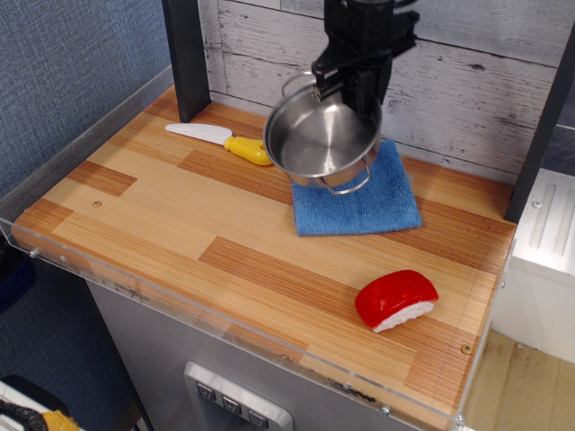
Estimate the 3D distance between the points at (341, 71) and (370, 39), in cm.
3.5
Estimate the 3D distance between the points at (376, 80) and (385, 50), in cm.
2.4
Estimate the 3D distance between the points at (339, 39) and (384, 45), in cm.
3.5
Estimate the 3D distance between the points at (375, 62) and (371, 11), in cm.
5.7
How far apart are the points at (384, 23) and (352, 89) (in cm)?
5.5
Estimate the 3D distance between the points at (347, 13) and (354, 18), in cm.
0.8
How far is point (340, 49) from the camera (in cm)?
40.8
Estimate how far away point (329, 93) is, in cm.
41.7
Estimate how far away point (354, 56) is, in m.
0.402
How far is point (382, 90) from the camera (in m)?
0.444
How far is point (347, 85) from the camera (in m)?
0.425
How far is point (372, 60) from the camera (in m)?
0.426
